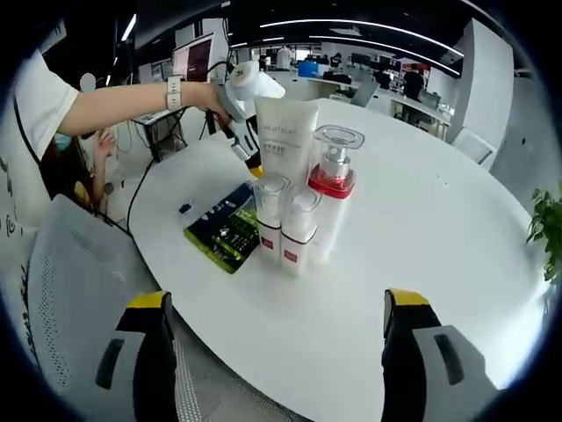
Point to a green sachet.
Answer:
224,231
Where in the image do you see a white table, and how far from the camera (in cm)?
Answer:
421,229, 26.3 cm
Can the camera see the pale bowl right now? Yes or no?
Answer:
No
